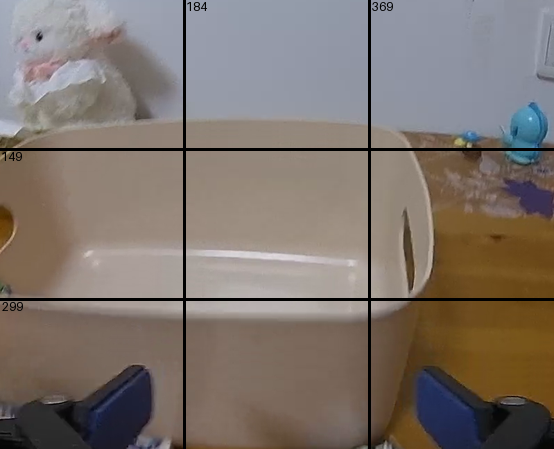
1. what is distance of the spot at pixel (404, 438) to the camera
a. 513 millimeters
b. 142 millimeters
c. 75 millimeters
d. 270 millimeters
d.
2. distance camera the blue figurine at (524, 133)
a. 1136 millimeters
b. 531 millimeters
b.
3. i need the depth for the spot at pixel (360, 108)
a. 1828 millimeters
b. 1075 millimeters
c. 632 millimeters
c.
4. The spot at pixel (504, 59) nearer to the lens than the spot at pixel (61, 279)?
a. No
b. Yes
a.
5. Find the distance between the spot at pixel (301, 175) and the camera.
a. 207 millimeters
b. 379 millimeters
b.
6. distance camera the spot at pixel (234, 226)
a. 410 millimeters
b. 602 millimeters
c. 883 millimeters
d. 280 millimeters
a.
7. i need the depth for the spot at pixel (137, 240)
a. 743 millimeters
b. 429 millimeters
b.
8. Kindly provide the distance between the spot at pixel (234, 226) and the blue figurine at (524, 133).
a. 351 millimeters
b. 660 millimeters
a.
